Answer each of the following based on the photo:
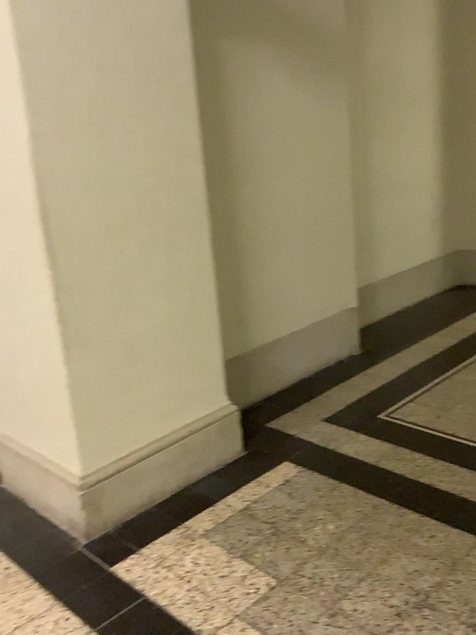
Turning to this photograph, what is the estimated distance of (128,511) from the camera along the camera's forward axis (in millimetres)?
2698

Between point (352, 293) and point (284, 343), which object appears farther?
point (352, 293)

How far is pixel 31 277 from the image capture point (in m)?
2.41

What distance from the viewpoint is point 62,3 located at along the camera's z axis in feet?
7.26

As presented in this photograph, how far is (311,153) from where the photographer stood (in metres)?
3.71

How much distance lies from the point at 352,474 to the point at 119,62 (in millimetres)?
1894

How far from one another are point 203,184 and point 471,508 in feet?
5.61

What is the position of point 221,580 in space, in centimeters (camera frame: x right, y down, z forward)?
(-5, 88, 227)

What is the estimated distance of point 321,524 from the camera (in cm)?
253

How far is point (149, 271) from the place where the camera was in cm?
265

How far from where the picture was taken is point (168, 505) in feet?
8.98

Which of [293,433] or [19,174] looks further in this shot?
[293,433]

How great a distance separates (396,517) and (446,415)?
0.91 metres

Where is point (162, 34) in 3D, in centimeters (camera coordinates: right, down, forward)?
(-29, -109, 250)

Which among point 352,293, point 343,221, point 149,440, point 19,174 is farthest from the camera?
point 352,293

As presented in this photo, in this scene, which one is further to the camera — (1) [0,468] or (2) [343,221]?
(2) [343,221]

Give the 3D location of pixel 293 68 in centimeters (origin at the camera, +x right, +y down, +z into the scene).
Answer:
(30, -134, 351)

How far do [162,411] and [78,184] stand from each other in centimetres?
101

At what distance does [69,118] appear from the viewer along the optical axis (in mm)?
2296

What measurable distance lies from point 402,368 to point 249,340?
0.98 metres

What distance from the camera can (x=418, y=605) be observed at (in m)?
2.07

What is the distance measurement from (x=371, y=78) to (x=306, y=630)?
359cm

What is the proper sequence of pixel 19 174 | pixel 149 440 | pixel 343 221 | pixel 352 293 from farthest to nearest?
pixel 352 293 → pixel 343 221 → pixel 149 440 → pixel 19 174
